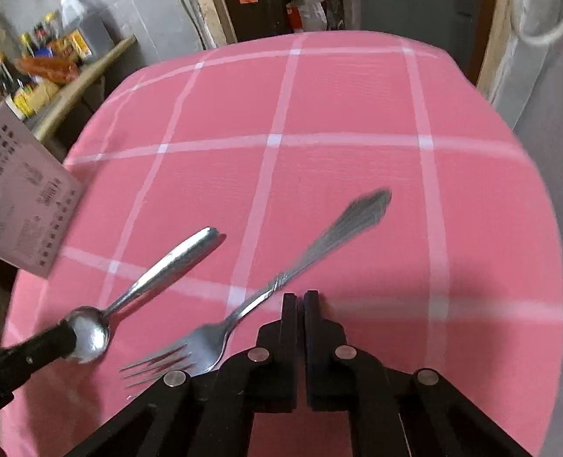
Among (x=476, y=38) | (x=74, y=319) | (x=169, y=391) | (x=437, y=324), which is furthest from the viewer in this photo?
(x=476, y=38)

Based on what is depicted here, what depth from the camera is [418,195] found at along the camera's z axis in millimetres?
126

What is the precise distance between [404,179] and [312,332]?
9.5 cm

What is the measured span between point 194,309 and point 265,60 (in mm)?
210

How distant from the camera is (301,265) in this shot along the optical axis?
129 mm

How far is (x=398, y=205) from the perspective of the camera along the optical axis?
0.127 m

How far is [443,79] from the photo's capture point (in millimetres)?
156

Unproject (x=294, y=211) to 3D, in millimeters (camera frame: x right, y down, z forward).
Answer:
(7, -9, 145)

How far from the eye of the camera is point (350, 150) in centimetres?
15.2

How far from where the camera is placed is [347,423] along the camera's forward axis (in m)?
0.087

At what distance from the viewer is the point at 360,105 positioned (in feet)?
0.537

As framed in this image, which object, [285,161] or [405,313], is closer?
[405,313]

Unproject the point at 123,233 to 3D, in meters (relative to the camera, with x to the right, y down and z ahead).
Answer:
(-0.116, 0.003, 0.173)

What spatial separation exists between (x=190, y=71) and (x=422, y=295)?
0.917 ft

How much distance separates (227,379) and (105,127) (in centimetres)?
31.5

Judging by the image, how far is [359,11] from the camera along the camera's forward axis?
0.679 metres

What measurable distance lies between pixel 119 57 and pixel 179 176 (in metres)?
0.714

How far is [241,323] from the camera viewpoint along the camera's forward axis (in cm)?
12.1

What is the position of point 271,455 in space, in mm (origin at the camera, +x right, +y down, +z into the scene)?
(-6, 100, 87)

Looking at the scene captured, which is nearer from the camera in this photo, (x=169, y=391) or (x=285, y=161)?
(x=169, y=391)

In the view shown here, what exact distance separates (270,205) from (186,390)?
0.108 metres

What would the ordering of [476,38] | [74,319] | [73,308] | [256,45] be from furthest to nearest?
[476,38] → [256,45] → [73,308] → [74,319]

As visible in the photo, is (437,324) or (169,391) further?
(437,324)
